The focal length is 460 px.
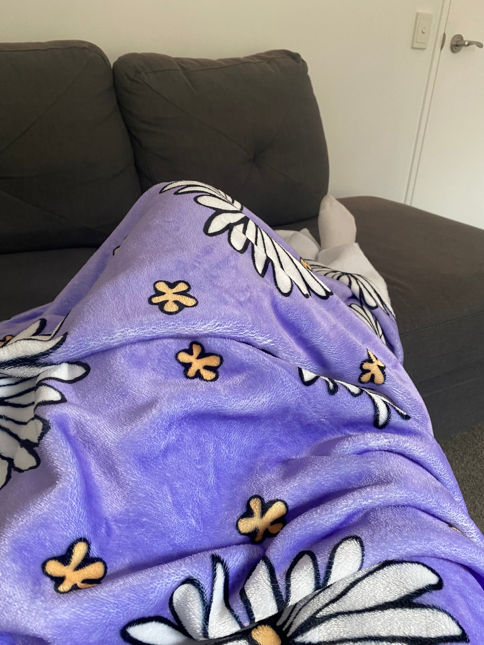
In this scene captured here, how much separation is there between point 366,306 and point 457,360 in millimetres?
345

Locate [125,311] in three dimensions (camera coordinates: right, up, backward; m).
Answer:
(-0.12, 0.01, -0.48)

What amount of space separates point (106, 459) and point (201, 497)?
94 mm

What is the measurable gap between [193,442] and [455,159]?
207 cm

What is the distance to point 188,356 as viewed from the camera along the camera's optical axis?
49 centimetres

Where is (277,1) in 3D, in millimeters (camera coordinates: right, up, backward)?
(112, 1005, -1424)

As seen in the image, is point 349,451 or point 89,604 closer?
point 89,604

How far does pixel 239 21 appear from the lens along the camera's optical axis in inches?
55.2

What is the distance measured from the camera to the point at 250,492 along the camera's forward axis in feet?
1.43

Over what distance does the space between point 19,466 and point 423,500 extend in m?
0.38

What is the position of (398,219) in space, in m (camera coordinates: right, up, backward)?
(0.46, 0.31, -1.35)

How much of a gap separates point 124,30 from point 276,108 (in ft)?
1.61

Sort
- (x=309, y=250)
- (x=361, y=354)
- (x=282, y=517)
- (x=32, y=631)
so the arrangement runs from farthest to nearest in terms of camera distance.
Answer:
(x=309, y=250) → (x=361, y=354) → (x=282, y=517) → (x=32, y=631)

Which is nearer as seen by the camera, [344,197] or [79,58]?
[79,58]

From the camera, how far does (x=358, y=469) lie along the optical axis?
1.41ft

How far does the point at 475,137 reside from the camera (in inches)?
80.2

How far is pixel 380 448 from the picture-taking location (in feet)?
1.52

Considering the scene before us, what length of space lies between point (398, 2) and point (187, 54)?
797 millimetres

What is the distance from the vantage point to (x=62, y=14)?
47.6 inches

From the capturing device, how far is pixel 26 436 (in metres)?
0.44

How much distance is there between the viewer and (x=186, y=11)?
52.0 inches

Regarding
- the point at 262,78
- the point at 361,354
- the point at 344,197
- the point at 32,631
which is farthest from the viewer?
the point at 344,197

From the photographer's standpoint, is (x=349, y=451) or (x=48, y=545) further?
(x=349, y=451)
